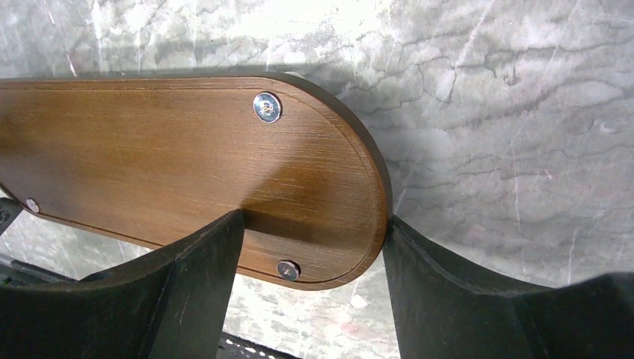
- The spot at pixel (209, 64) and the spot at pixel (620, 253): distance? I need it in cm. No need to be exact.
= 19
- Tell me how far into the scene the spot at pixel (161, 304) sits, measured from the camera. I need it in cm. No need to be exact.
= 7
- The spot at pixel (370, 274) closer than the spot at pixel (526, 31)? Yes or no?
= No
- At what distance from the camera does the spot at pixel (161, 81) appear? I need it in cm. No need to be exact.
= 13
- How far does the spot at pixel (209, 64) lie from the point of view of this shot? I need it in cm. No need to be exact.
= 15
